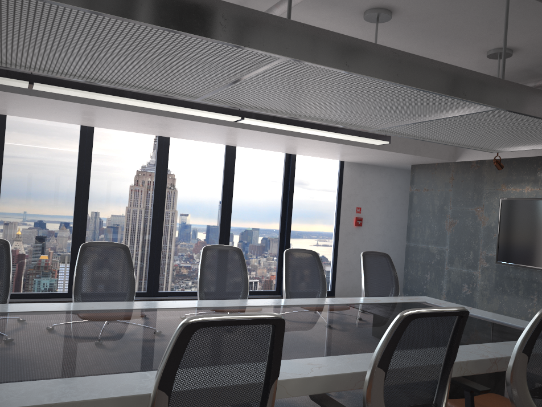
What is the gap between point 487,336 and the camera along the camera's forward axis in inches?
141

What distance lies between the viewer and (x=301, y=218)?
9082mm

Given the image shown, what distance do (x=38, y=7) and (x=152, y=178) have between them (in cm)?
578

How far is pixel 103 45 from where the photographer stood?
8.65 feet

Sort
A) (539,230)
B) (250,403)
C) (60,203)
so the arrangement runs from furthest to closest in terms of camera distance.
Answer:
(60,203) > (539,230) > (250,403)

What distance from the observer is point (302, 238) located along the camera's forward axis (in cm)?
909

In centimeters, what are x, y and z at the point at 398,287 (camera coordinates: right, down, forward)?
(138, 91, 546)

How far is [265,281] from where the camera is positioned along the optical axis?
8.83 meters

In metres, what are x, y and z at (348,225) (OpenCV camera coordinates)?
(1.47, 0.41, 9.54)

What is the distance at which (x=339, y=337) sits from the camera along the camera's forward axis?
323 centimetres

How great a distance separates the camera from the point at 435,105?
3.43 meters

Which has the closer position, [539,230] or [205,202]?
[539,230]

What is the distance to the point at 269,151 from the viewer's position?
8.81m

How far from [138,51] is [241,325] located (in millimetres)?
1655

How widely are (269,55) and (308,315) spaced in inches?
82.2

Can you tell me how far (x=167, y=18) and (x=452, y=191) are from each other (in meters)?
6.91

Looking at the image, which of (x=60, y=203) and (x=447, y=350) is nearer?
(x=447, y=350)

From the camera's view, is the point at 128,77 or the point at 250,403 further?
the point at 128,77

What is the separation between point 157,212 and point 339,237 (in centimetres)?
347

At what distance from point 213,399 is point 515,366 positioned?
5.45 ft

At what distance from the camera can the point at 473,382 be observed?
2.83 metres

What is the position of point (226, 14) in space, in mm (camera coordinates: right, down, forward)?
(-209, -893, 2391)

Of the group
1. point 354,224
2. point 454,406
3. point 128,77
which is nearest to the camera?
point 454,406
